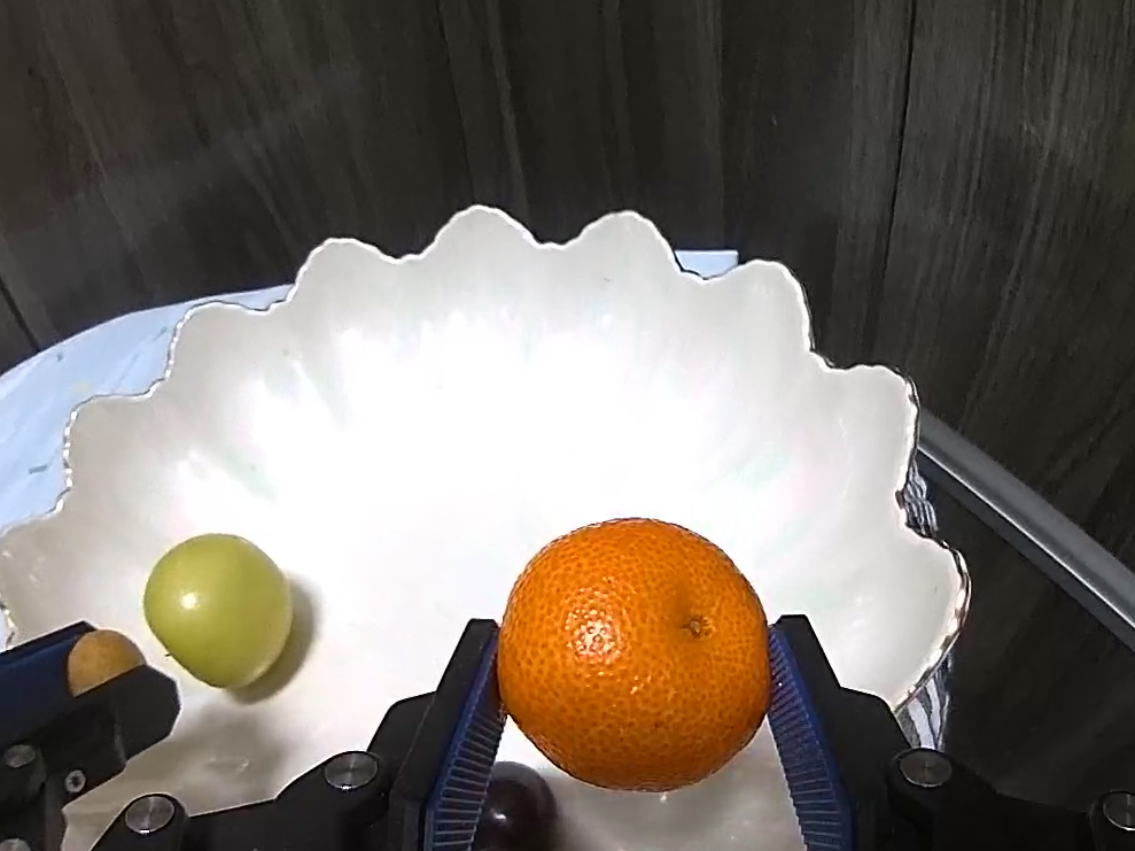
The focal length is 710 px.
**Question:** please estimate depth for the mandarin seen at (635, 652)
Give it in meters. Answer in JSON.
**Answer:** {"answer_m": 0.10}

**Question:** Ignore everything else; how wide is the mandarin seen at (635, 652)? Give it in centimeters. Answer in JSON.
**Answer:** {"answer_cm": 4}

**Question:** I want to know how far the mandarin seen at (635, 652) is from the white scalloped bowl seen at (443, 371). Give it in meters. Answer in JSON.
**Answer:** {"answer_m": 0.20}

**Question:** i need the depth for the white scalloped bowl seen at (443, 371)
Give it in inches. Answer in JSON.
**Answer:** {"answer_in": 11}

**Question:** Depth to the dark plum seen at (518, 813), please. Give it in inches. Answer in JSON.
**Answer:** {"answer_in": 6}

